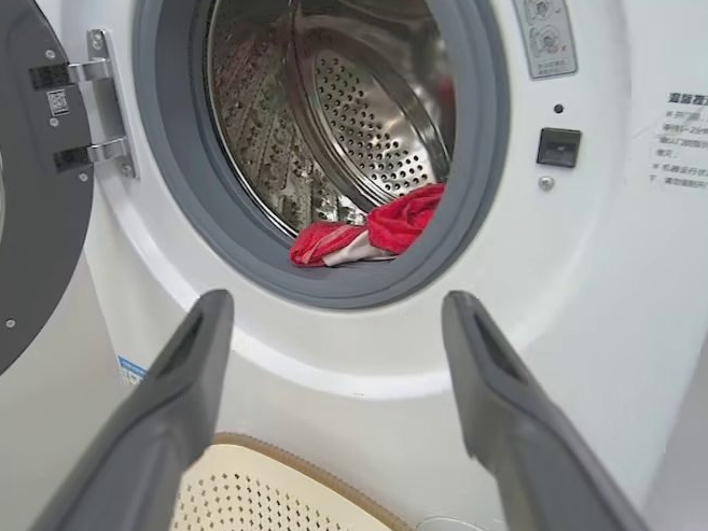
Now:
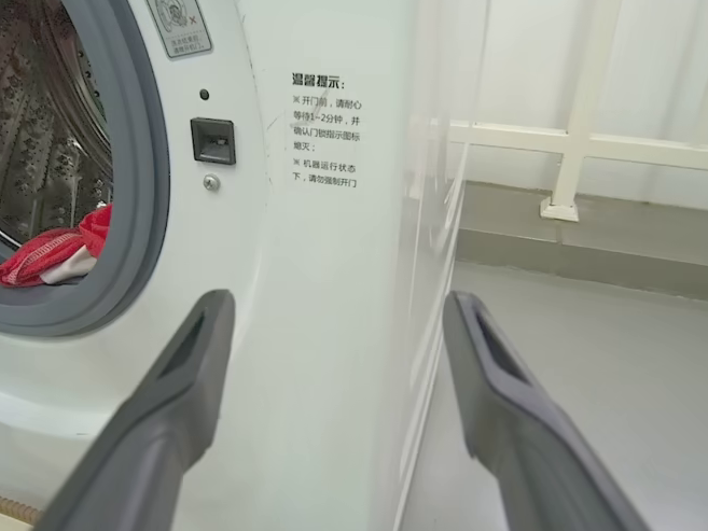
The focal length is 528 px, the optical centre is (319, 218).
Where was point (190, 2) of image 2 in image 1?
[564, 34]
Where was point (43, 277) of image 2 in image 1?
[325, 259]
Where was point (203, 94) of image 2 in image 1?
[557, 108]
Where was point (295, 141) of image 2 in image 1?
[659, 149]
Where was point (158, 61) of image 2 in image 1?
[519, 81]
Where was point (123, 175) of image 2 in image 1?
[461, 173]
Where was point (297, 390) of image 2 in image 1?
[606, 366]
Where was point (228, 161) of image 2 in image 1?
[570, 164]
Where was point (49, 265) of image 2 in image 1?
[333, 250]
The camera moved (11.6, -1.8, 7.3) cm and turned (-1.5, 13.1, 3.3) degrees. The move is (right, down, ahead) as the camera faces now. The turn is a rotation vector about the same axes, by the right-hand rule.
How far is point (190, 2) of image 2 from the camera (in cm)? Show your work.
Match in image 1: (564, 34)
Lens distortion: small
Corrected for the turn = (564, 34) rotated by (1.5, -13.1, -3.3) degrees = (420, 23)
Parallax in x = 420 − 190 = 230 px
Pixels from centre = 420 − 319 = 101 px
Depth = (focal length × move right − pixels from centre × move ahead) / parallax = (528 × 11.6 − 101 × 7.3) / 230 = (6124.8 − 737.3) / 230 = 5387.5 / 230 = 23.4 cm
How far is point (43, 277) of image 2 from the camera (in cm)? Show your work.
Match in image 1: (325, 259)
Lens distortion: small
Corrected for the turn = (325, 259) rotated by (1.5, -13.1, -3.3) degrees = (205, 249)
Parallax in x = 205 − 43 = 162 px
Pixels from centre = 205 − 319 = -114 px
Depth = (focal length × move right − pixels from centre × move ahead) / parallax = (528 × 11.6 − (-114) × 7.3) / 162 = (6124.8 − (-832.2)) / 162 = 6957 / 162 = 42.9 cm
